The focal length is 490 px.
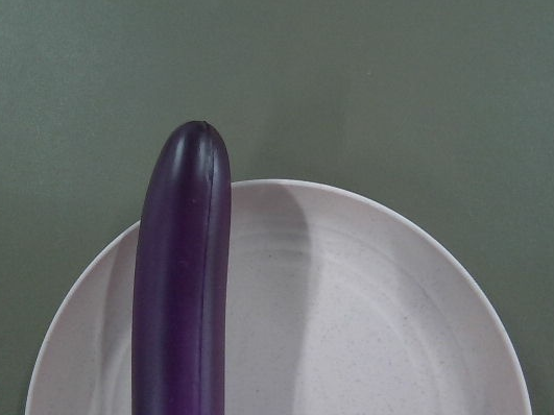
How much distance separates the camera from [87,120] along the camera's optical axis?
11.58 inches

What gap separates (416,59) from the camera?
284mm

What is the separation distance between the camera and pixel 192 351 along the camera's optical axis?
194 millimetres

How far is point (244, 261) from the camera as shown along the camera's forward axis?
0.26 m

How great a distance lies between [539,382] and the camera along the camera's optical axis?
238 millimetres

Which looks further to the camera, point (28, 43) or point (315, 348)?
point (28, 43)

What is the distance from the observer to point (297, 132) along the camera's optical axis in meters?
0.28

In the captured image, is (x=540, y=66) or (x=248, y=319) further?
(x=540, y=66)

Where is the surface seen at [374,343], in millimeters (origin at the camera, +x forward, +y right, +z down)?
(244, 49, 69)

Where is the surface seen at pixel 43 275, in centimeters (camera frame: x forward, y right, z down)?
(27.4, -13.3, 3.9)

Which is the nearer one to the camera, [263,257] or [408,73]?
[263,257]

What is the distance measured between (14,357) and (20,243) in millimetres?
64

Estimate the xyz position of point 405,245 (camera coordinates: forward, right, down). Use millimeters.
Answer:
(238, 63, 19)

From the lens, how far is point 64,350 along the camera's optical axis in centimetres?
23.7

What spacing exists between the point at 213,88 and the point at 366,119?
93 mm

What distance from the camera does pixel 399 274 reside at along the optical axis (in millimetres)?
245

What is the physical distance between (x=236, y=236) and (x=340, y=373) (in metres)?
0.09

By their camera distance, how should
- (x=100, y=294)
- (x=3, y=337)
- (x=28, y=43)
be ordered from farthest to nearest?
(x=28, y=43) → (x=3, y=337) → (x=100, y=294)

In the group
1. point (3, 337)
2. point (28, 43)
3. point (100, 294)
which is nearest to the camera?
point (100, 294)

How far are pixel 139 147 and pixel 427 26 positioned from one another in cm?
18.4

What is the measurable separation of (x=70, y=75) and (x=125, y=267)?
137mm

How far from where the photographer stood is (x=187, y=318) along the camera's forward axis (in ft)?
0.64

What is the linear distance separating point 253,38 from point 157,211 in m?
0.15
